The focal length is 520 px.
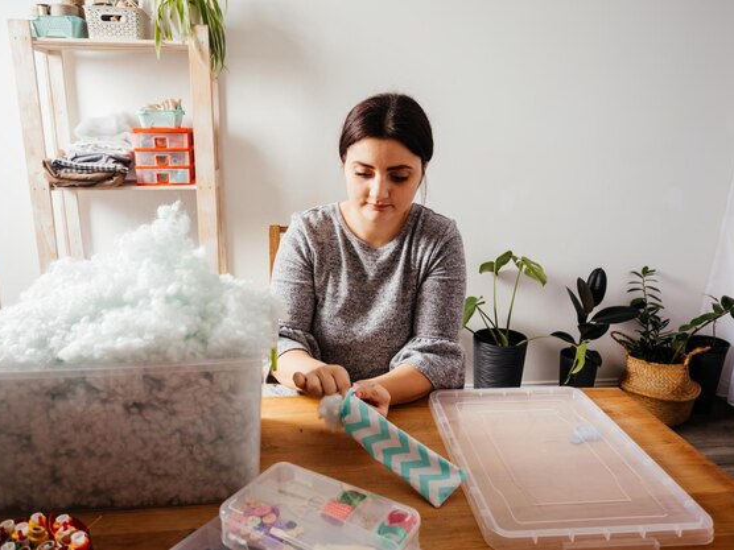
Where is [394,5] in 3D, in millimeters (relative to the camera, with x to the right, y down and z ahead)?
(110, -1097, 2112)

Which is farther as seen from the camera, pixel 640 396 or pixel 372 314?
pixel 640 396

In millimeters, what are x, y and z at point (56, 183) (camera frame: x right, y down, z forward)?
(-1122, -329, 1848)

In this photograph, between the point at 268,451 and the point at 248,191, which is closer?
the point at 268,451

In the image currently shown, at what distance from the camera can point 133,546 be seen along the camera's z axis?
0.55 m

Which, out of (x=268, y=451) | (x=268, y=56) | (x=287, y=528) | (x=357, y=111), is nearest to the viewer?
(x=287, y=528)

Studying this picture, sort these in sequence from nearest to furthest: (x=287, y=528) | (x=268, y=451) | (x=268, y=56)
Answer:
(x=287, y=528) → (x=268, y=451) → (x=268, y=56)

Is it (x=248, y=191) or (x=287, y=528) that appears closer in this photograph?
(x=287, y=528)

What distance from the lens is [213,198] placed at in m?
1.95

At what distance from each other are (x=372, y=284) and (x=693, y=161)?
201 cm

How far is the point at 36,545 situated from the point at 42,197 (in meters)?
1.72

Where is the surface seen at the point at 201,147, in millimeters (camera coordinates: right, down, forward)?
(-611, -472, 1898)

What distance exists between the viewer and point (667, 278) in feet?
8.48

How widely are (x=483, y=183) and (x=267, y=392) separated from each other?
159cm

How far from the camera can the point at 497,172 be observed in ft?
7.67

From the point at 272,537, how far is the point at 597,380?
253cm

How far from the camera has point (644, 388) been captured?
233cm

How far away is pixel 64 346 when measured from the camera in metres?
0.53

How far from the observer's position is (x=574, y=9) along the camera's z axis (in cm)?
220

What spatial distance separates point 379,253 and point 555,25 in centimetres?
159

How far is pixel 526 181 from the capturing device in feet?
7.77

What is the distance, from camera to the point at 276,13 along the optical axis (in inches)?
81.0

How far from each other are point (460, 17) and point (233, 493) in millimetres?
2107
